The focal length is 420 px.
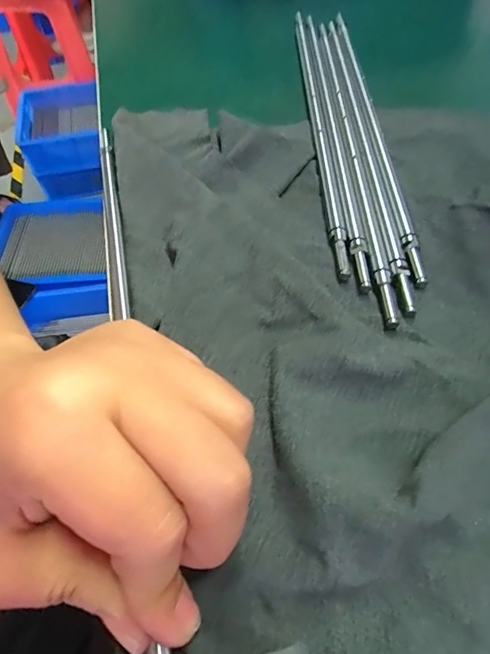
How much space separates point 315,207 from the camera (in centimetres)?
21.5

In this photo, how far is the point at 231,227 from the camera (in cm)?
19.5

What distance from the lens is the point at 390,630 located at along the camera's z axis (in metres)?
0.118

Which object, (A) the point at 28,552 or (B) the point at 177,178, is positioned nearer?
(A) the point at 28,552

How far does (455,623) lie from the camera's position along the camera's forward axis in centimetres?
11.7

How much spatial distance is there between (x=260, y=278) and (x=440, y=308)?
0.255 feet

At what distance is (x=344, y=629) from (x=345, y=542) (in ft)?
0.083

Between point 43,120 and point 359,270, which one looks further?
point 43,120

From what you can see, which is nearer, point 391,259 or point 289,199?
point 391,259

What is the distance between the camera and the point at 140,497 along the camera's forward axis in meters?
0.097

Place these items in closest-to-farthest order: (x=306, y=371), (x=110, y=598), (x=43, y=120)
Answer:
(x=110, y=598), (x=306, y=371), (x=43, y=120)

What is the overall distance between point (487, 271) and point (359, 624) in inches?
5.79

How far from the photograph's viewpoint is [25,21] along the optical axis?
1288mm

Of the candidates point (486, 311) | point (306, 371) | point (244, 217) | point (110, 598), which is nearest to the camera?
point (110, 598)

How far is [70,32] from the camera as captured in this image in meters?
1.106

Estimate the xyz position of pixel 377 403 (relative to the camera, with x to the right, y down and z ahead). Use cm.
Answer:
(4.8, 2.7, 15.2)

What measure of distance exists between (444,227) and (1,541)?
8.19 inches

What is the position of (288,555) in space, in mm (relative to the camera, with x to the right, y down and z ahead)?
(13, 67, 124)

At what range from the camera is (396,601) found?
123 millimetres

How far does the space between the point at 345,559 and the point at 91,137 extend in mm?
1182

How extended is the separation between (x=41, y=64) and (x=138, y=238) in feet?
5.349

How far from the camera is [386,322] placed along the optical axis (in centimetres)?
17.2

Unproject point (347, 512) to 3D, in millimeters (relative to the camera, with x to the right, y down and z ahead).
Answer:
(29, 52, 118)
